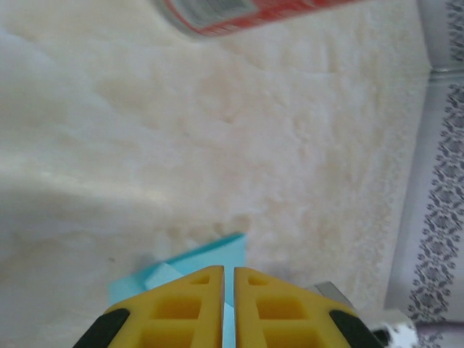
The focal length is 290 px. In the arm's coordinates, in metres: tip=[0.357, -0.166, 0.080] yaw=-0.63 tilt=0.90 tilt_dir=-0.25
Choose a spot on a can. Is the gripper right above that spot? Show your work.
Can: pixel (205, 18)
Going straight down, the gripper lands at: (123, 233)
Gap right in the image ≈ 0.030 m
Gap up in the image ≈ 0.098 m
Image right, in the arm's axes = (cos(yaw), sin(yaw)) = (cos(-0.63), sin(-0.63)) = (0.808, -0.589)
Image up, in the arm's axes = (-sin(yaw), cos(yaw)) = (0.589, 0.808)
Move = gap right × image right + gap up × image up = 0.030 × (0.808, -0.589) + 0.098 × (0.589, 0.808) = (0.082, 0.062) m
Target = tip + move = (0.357, -0.166) + (0.082, 0.062) = (0.439, -0.104) m
Distance to move = √(0.082² + 0.062²) = 0.103 m
Lined up (within 0.02 m)? 0.103 ≥ 0.02, so no
